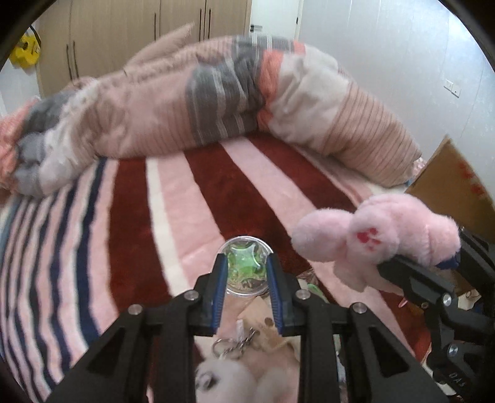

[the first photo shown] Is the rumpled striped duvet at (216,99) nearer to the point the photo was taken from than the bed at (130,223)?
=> No
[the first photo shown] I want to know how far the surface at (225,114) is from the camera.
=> 32.7 cm
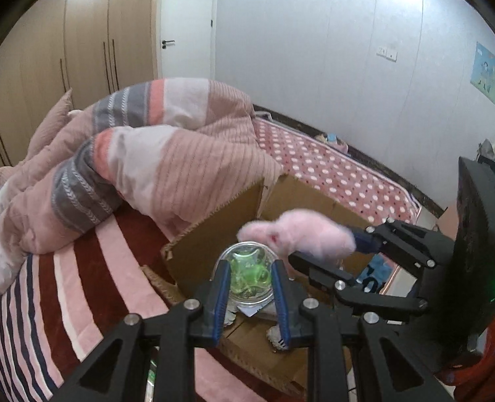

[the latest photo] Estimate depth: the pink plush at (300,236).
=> 14.5 cm
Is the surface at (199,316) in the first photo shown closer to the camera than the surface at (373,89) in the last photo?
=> Yes
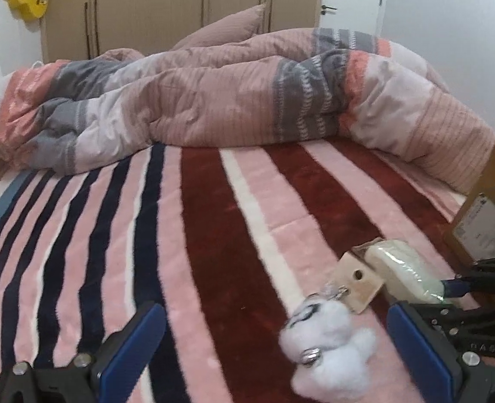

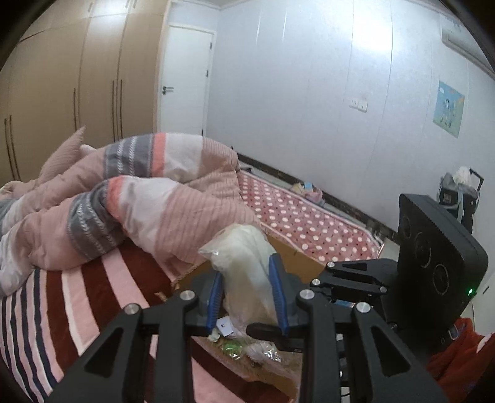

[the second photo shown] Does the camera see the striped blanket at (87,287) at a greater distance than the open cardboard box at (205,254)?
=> Yes
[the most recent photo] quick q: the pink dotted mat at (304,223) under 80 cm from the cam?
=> Yes
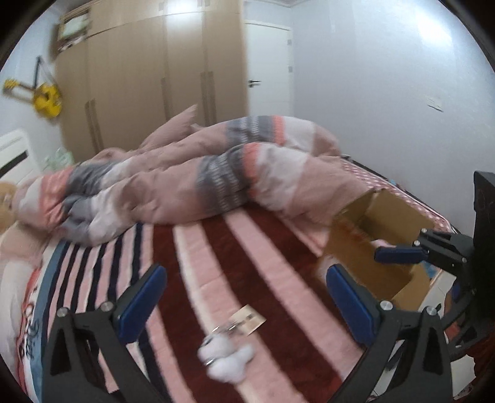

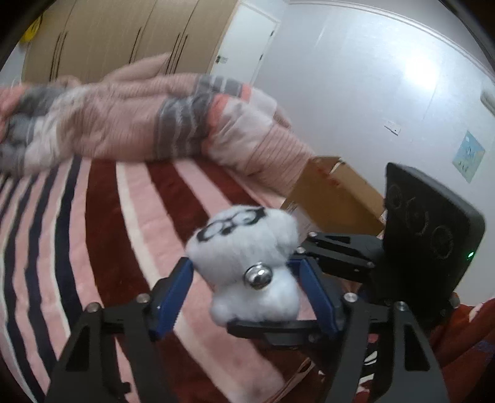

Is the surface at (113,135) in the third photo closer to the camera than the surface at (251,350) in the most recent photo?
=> No
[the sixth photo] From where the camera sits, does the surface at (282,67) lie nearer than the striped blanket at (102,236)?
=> No
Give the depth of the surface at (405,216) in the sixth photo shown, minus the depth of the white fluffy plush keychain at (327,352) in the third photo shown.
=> -6.2 cm
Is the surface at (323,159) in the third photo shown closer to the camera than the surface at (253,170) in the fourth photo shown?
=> Yes
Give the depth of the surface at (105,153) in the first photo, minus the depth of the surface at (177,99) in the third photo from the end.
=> -193.5 cm
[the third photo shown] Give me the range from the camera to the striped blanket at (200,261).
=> 27.8 cm
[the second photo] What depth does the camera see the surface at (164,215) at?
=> 32.7 cm
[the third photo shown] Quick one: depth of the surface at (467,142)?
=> 33.3 cm
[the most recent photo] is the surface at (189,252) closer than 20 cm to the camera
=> Yes
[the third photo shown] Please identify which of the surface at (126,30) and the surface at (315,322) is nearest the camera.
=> The surface at (315,322)
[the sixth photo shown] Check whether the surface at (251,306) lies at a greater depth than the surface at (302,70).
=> No
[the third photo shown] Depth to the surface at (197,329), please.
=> 21.8 cm
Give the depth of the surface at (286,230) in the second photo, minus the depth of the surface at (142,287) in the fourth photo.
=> -20.4 cm
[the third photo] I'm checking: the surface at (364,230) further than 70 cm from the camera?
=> No
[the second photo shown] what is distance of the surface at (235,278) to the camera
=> 12.5 cm
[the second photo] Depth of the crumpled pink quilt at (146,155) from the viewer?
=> 30.4 cm
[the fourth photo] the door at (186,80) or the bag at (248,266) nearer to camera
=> The bag
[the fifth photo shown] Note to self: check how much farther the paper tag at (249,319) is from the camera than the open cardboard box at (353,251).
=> 6.6 cm
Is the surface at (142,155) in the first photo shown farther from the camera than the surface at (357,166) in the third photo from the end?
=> No
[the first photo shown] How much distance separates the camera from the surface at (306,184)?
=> 29.4 cm
